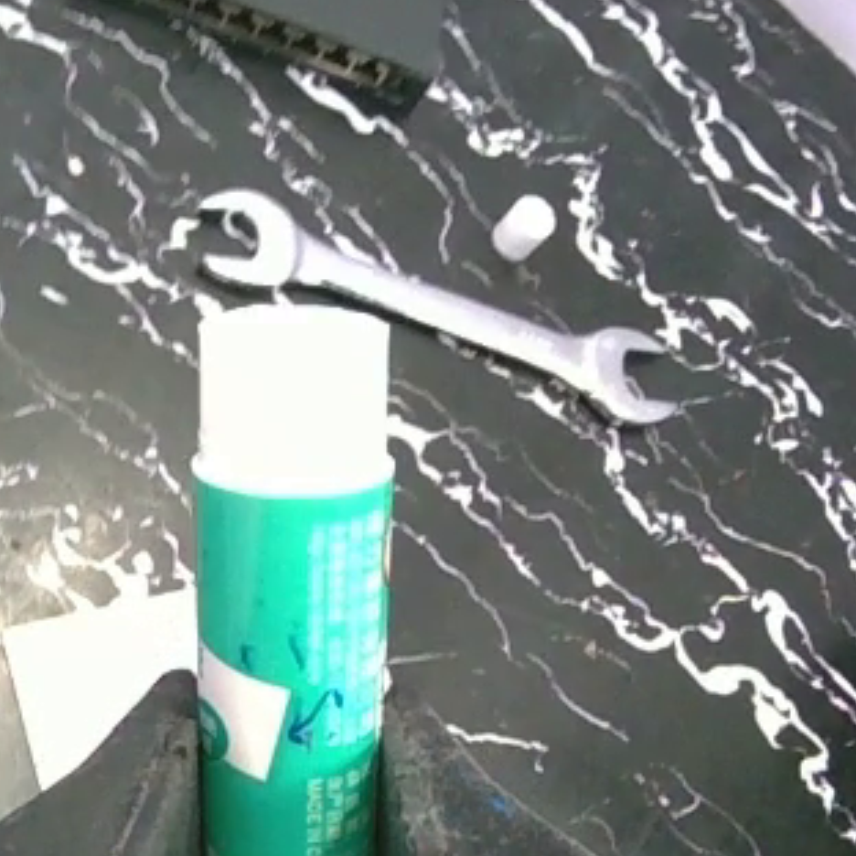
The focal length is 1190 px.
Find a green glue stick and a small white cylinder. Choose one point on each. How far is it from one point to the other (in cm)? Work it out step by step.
Green glue stick: pixel (292, 467), depth ≈ 10.7 cm
Small white cylinder: pixel (528, 226), depth ≈ 52.1 cm
Offset in the image plane ≈ 16.8 cm
Depth offset = 52.1 - 10.7 = 41.4 cm
Total distance = √(offset in the image plane² + depth offset²) = √(16.8² + 41.4²) = 44.7 cm
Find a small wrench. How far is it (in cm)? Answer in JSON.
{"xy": [292, 256], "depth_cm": 47.9}
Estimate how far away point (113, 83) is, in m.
0.48
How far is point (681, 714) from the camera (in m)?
0.49
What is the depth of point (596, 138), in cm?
57.7
